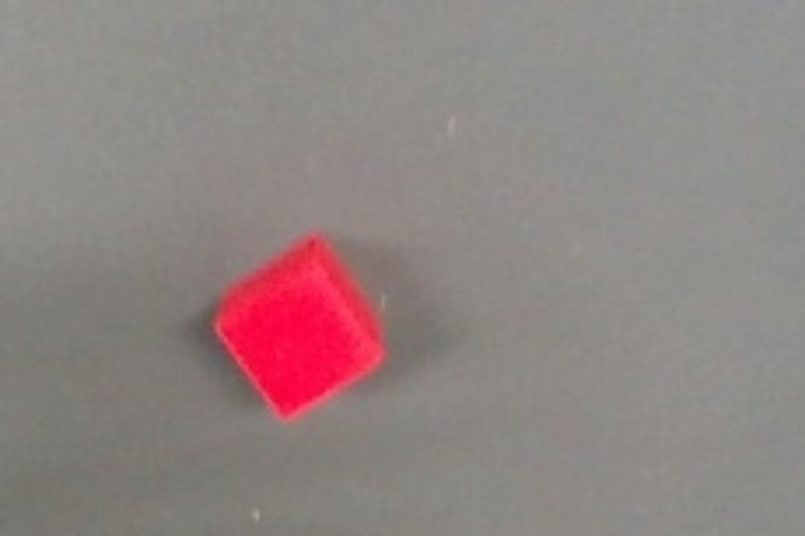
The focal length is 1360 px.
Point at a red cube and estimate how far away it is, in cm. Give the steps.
Pixel: (299, 324)
Edges: (260, 268), (340, 387)
Span in pixels = sqrt((340 - 260)**2 + (387 - 268)**2) = 143 px
Actual span ~ 4.4 cm
Distance = focal length * actual span / span in pixels = 1360 * 4.4 / 143 = 41.8 cm
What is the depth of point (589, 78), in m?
0.40
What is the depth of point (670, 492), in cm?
44.8
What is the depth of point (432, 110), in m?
0.40
